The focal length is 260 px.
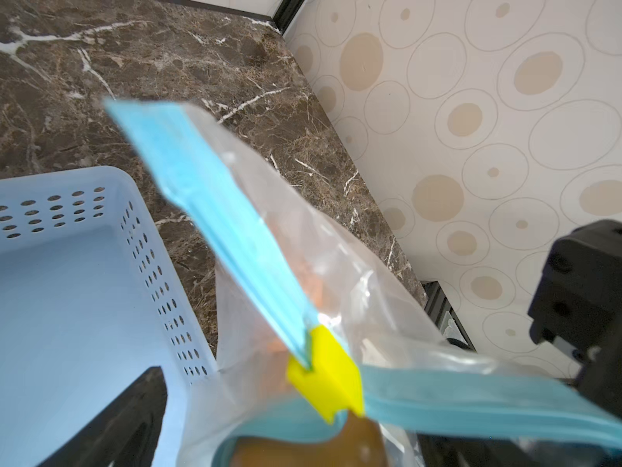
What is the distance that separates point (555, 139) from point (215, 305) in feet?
1.981

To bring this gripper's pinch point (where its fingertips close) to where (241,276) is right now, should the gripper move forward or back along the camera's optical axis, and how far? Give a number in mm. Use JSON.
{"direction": "back", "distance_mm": 28}

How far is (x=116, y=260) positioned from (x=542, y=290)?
0.322m

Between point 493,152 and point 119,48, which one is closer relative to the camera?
point 119,48

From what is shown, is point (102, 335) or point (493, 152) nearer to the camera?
point (102, 335)

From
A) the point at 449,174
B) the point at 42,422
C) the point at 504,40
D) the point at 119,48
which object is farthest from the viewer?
the point at 449,174

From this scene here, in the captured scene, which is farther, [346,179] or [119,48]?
[346,179]

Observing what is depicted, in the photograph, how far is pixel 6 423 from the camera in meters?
0.172

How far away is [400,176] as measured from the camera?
0.649m

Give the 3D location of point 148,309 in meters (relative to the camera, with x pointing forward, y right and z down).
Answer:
(0.254, -0.166, 0.073)

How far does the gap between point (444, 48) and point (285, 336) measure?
626 millimetres

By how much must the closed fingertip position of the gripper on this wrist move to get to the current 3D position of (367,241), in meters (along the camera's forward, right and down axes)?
(0.458, 0.122, -0.036)

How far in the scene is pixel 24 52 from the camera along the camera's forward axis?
253mm

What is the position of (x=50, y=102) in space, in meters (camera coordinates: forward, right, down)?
(0.254, -0.278, -0.131)

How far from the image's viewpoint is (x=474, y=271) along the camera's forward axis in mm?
640

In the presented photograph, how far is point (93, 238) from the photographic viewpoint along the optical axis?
241 mm

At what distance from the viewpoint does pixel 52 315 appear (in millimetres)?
205

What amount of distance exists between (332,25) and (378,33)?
0.114m

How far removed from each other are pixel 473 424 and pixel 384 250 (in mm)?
527

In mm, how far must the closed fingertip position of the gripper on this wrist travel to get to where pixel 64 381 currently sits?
230

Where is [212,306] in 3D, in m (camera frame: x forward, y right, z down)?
(0.302, -0.118, 0.081)

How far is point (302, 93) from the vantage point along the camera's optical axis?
576 millimetres

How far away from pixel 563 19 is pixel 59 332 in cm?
73.9

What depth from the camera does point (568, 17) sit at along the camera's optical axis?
425 mm

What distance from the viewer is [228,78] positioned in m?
0.443

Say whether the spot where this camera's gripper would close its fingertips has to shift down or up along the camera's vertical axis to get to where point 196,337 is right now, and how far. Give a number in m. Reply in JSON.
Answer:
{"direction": "down", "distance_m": 0.030}

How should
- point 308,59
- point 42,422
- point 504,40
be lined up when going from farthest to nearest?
point 308,59
point 504,40
point 42,422
